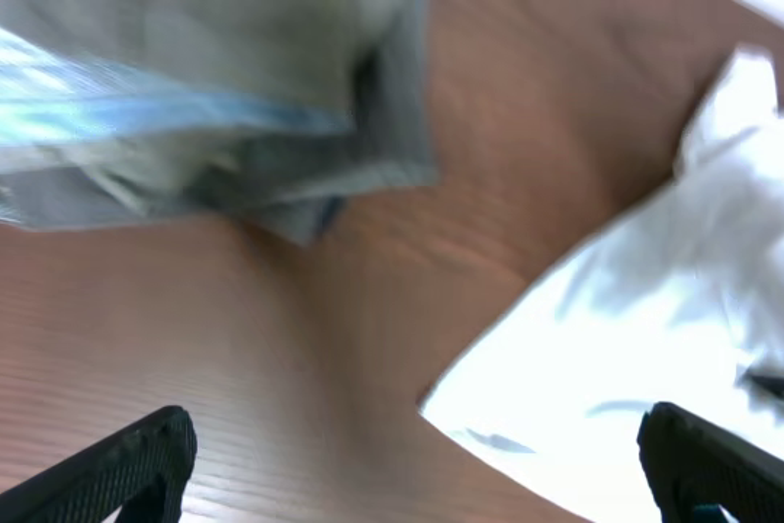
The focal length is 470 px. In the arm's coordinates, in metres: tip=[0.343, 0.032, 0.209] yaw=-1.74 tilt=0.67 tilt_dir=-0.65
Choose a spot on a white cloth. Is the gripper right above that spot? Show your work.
White cloth: at (678, 304)
Where the gripper would land: (296, 353)
Gap right in the image ≈ 0.316 m
Gap up in the image ≈ 0.037 m
Image right, in the arm's axes = (cos(yaw), sin(yaw)) = (cos(-1.74), sin(-1.74)) = (-0.168, -0.986)
Image up, in the arm's axes = (-sin(yaw), cos(yaw)) = (0.986, -0.168)
Move = gap right × image right + gap up × image up = 0.316 × (-0.168, -0.986) + 0.037 × (0.986, -0.168) = (-0.017, -0.318) m
New position = tip + move = (0.343, 0.032) + (-0.017, -0.318) = (0.326, -0.286) m
Distance to move = √((-0.017)² + (-0.318)²) = 0.318 m
Lined up (within 0.02 m)? 0.318 ≥ 0.02, so no
